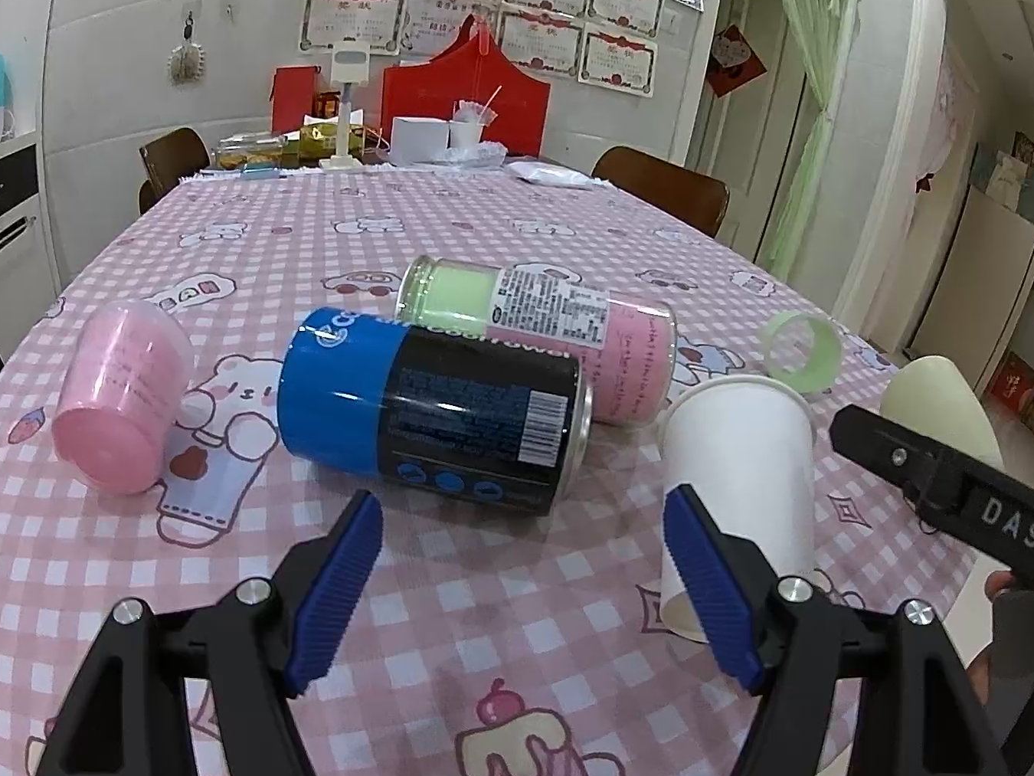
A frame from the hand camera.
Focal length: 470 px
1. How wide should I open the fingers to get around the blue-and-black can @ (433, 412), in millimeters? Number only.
57
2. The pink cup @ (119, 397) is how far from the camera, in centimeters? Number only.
13.3
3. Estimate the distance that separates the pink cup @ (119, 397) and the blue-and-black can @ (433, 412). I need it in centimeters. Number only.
12.8
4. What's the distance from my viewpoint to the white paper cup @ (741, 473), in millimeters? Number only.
149
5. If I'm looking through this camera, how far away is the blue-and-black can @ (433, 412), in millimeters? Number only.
155
